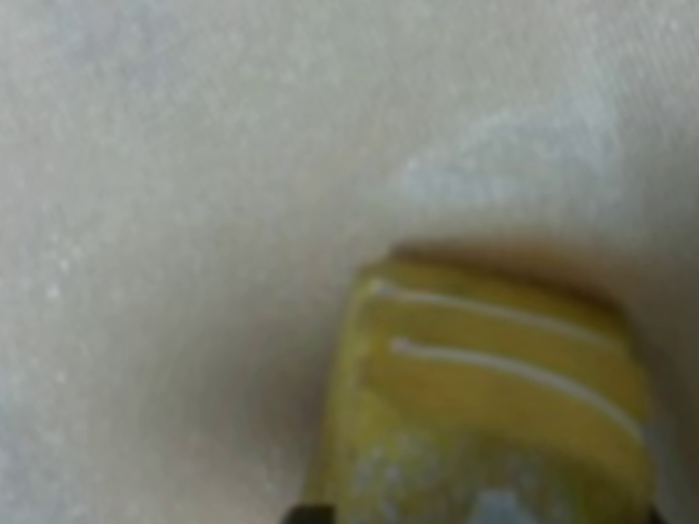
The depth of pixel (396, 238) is 12.9 cm.
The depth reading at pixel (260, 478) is 14.0 cm.
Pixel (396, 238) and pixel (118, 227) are 2.7 cm apart.
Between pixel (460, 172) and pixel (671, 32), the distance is 2.3 cm.
